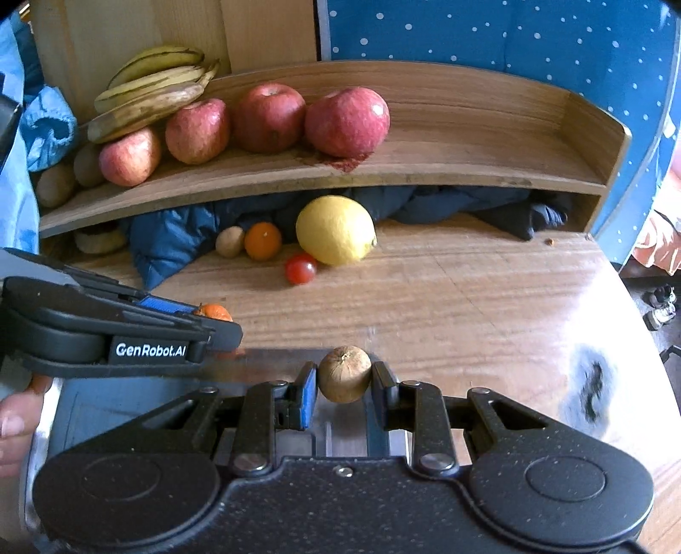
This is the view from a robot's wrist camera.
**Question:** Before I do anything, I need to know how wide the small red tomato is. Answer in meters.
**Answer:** 0.025

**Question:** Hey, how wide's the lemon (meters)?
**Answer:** 0.060

